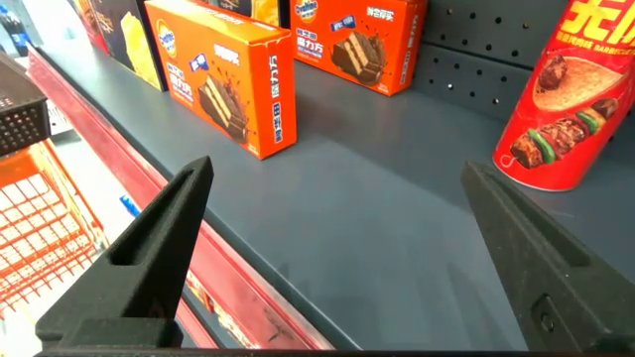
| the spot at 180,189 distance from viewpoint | 4 inches. |
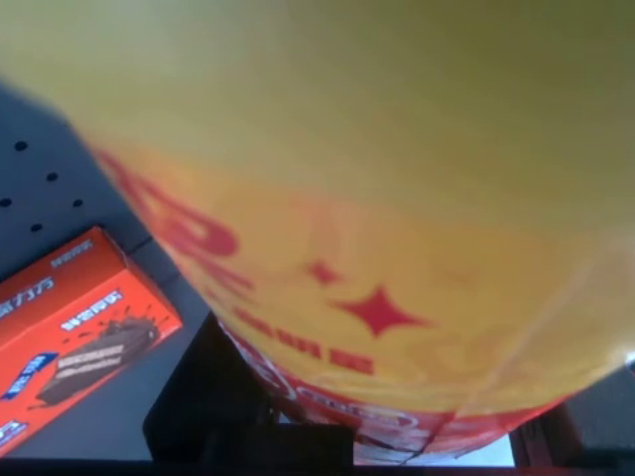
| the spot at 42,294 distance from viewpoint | 9 inches. |
